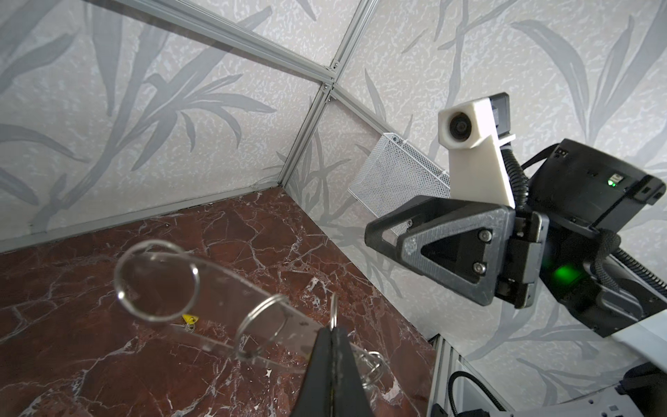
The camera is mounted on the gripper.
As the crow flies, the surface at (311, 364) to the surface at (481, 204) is 16.0 centimetres.
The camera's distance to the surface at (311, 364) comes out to 7.3 centimetres.
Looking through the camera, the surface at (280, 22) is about 49.7 centimetres away.
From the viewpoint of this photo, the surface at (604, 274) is 19.5 centimetres away.
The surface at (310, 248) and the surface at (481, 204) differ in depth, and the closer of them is the surface at (481, 204).
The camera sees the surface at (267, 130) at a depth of 68.7 centimetres.
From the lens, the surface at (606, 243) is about 19.3 centimetres away.
